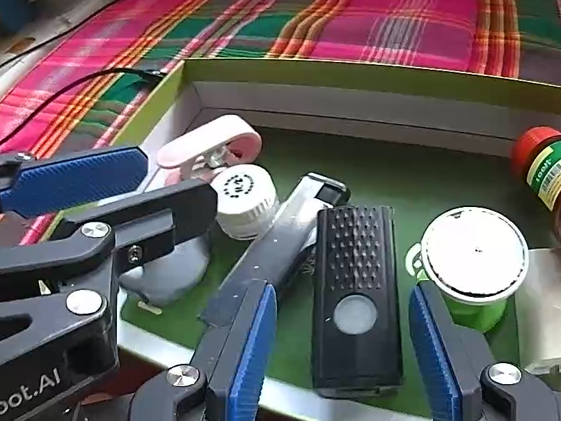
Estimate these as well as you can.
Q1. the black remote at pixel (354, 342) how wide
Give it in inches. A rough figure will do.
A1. 1 inch or so.

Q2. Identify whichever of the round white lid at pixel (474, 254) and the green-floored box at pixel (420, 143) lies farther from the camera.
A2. The green-floored box, by depth.

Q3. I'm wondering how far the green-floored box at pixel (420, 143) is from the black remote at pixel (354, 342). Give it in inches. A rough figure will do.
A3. Estimated: 4 inches.

